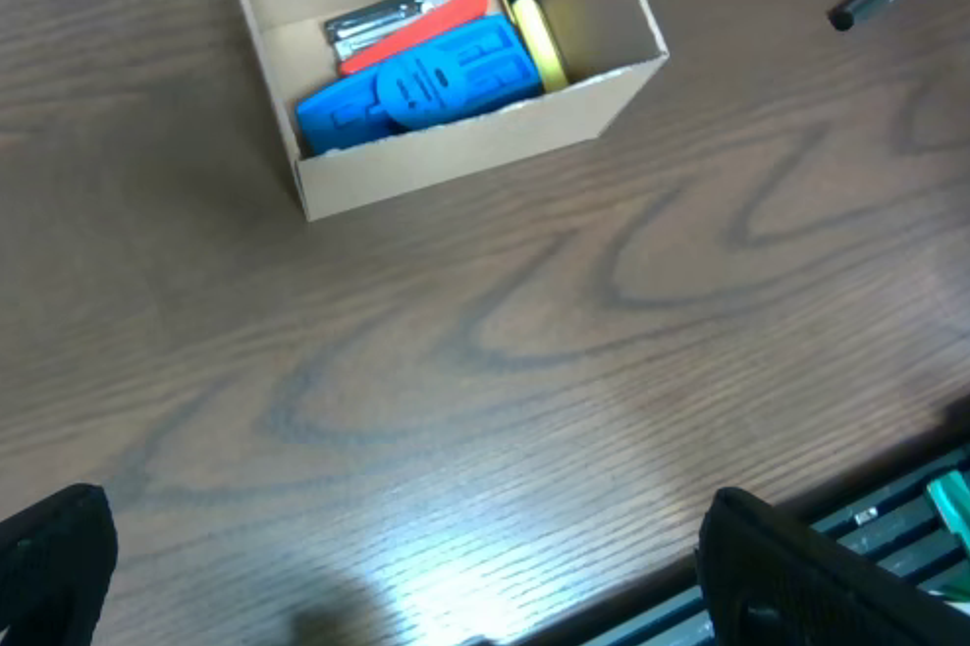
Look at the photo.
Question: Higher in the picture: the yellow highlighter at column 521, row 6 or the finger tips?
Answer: the yellow highlighter at column 521, row 6

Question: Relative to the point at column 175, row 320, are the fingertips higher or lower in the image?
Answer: lower

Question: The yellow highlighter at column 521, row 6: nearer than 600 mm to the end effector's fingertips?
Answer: yes

